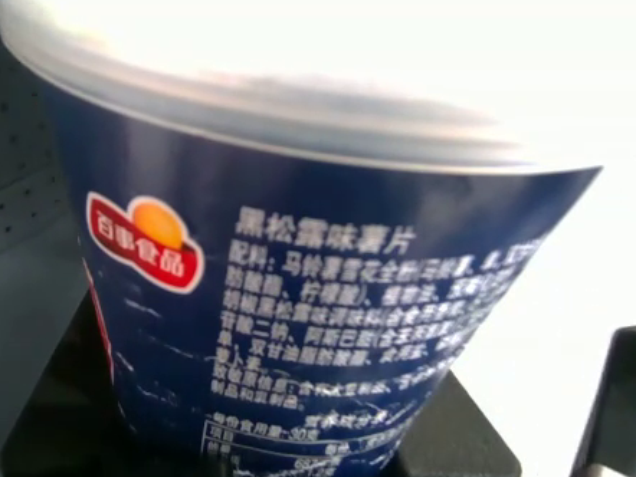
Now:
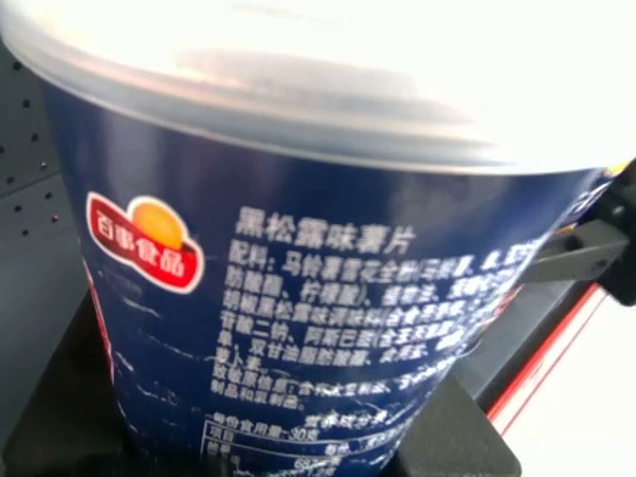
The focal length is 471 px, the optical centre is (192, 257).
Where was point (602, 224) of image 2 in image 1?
hidden
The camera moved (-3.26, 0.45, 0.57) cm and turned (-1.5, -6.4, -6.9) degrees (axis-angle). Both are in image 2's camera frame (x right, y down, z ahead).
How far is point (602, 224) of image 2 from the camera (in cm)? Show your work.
In image 1: hidden, so can't triangulate
Depth by eye: about 24.8 cm
